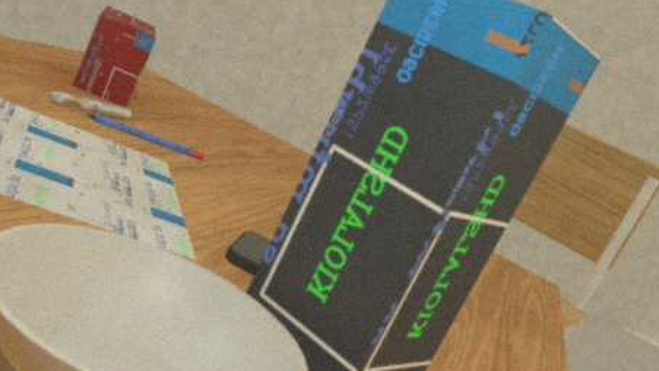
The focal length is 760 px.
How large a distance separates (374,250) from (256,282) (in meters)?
0.067

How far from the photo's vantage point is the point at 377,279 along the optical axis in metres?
0.320

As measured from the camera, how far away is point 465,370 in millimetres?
503

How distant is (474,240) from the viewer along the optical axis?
1.124 ft

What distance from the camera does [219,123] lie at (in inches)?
37.90

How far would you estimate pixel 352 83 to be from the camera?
1.116ft

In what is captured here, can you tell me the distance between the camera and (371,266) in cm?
32.3

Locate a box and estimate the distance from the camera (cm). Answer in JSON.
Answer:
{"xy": [414, 189], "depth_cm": 31.6}

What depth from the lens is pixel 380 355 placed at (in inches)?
12.99

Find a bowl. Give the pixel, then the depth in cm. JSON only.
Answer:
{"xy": [135, 336], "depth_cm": 32.1}

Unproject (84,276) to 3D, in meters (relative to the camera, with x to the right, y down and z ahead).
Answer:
(-0.105, 0.039, 0.318)

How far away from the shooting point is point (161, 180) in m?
0.592

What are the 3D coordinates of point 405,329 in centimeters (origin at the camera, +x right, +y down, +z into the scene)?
(3.3, 6.4, 33.5)
